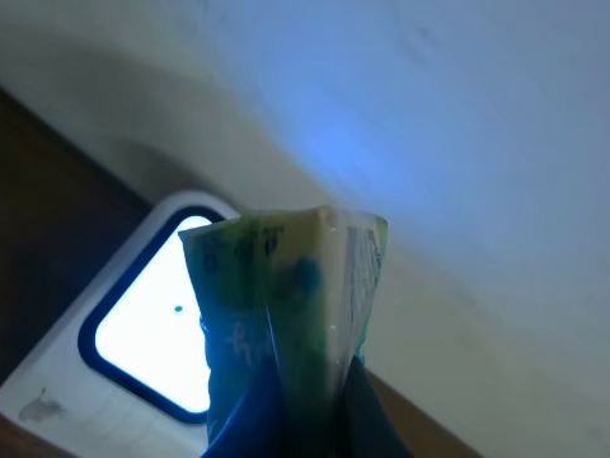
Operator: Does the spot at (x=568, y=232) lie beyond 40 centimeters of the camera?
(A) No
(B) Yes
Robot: A
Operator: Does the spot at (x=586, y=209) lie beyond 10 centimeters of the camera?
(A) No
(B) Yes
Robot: B
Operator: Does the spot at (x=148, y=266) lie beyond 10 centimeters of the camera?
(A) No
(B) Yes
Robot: B
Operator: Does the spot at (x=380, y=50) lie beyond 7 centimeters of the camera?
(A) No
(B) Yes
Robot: B
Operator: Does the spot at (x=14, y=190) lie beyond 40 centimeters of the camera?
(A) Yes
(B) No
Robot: B
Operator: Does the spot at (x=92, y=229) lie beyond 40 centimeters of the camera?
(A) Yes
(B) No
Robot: B
